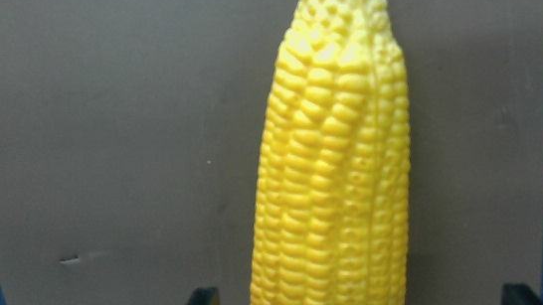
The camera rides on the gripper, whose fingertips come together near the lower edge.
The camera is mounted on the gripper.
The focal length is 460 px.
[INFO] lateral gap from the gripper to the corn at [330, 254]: 1.0 centimeters to the left
